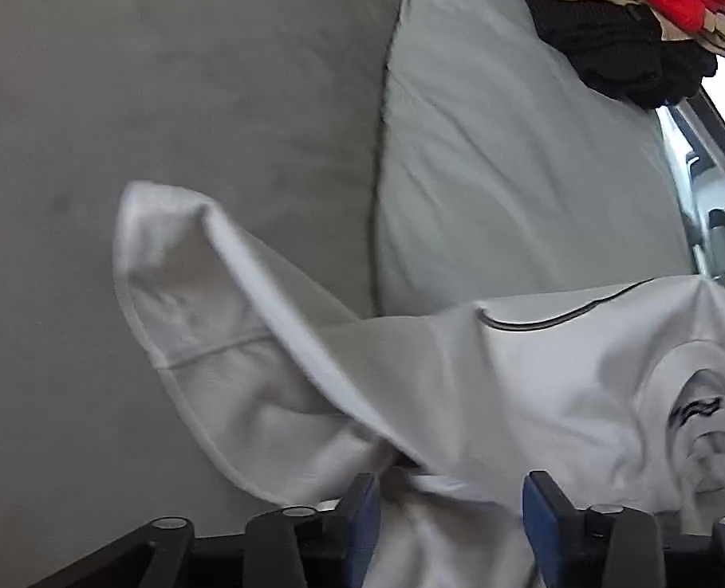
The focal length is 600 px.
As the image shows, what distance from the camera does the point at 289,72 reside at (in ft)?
1.11

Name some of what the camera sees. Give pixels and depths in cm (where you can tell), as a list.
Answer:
- collar (703,421)
- light grey shirt (535,390)
- grey sofa seat (57,102): 22.1 cm

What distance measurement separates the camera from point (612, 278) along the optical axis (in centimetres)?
36.8

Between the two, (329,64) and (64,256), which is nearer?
(64,256)

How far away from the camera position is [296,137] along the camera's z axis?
31.6 cm

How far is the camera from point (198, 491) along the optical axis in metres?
0.18

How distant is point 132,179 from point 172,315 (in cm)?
6.8

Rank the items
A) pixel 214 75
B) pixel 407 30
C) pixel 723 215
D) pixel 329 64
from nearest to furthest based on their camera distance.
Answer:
pixel 214 75 → pixel 329 64 → pixel 407 30 → pixel 723 215

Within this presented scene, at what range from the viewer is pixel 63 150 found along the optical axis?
0.21 metres

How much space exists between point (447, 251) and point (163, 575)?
0.28 m

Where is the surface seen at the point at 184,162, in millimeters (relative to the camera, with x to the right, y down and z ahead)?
(-80, -59, 254)

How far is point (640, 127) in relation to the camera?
48.7 cm

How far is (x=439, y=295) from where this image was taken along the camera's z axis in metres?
0.32

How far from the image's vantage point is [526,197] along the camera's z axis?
0.37 metres

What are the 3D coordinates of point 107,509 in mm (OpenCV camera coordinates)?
(-79, 62, 159)

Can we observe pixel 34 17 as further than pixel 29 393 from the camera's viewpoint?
Yes

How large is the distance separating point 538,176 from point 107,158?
0.28 meters

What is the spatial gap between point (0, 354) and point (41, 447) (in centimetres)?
3.2
